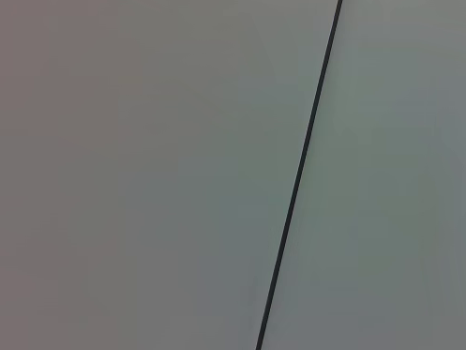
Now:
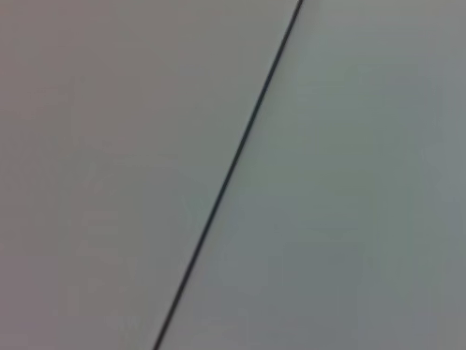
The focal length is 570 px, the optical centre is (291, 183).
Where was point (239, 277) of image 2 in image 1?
[321, 272]
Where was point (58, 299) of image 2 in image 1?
[166, 311]
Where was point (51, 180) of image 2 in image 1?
[143, 207]
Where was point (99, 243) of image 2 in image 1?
[194, 257]
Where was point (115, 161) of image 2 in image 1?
[196, 182]
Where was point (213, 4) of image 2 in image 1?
[259, 24]
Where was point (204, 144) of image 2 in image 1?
[271, 156]
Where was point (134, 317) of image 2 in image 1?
[234, 319]
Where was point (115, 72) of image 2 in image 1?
[183, 102]
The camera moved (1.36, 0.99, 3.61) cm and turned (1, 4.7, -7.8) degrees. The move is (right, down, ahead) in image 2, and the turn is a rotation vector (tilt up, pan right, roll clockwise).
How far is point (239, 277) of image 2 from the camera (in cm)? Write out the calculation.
In image 1: (321, 272)
Lens distortion: small
Corrected for the turn = (321, 272) rotated by (-1, -4.7, 7.8) degrees = (261, 282)
Parallax in x = 261 - 239 = 22 px
Pixels from centre = 261 - 291 = -30 px
Depth = (focal length * move right - pixels from centre * move ahead) / parallax = (570 * 1.36 - (-30) * 3.61) / 22 = (775.2 - (-108.3)) / 22 = 883.5 / 22 = 40.2 cm
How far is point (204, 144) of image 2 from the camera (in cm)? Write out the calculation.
In image 1: (271, 156)
Lens distortion: small
Corrected for the turn = (271, 156) rotated by (-1, -4.7, 7.8) degrees = (227, 160)
Parallax in x = 227 - 204 = 23 px
Pixels from centre = 227 - 291 = -64 px
Depth = (focal length * move right - pixels from centre * move ahead) / parallax = (570 * 1.36 - (-64) * 3.61) / 23 = (775.2 - (-231.04)) / 23 = 1006.24 / 23 = 43.7 cm
